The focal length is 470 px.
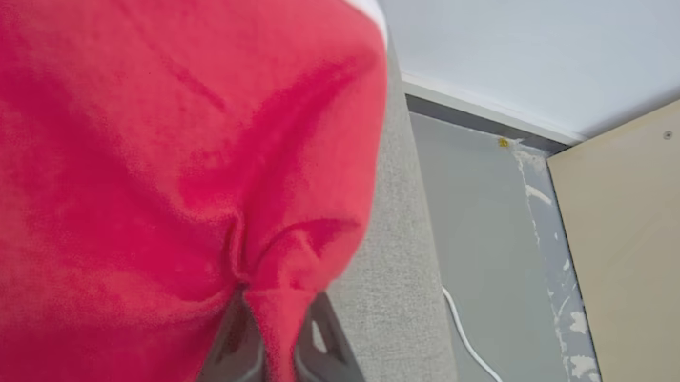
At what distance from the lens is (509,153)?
0.92 meters

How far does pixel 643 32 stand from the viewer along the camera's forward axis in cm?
67.8

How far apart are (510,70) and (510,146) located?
0.25 metres

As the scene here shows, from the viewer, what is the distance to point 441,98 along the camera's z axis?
76.4 centimetres

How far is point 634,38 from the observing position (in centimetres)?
68.5

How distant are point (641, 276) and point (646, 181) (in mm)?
160

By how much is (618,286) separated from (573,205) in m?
0.18

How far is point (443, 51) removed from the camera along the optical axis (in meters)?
0.67

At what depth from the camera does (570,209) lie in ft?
3.04

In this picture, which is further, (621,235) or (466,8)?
(621,235)

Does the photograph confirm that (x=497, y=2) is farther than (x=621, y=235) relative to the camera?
No

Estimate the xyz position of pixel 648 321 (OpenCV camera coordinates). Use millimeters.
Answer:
(501, 212, 766)

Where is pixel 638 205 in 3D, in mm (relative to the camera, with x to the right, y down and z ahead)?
(500, 27, 829)

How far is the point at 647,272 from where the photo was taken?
0.79m

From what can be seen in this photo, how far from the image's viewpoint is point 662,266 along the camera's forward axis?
2.526 feet

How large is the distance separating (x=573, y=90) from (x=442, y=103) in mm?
201

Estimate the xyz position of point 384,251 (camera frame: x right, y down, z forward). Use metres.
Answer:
(0.021, 0.028, 0.220)

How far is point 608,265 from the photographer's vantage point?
83.8cm

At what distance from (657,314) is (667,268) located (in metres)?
0.08

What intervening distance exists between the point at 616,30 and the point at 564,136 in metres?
0.25
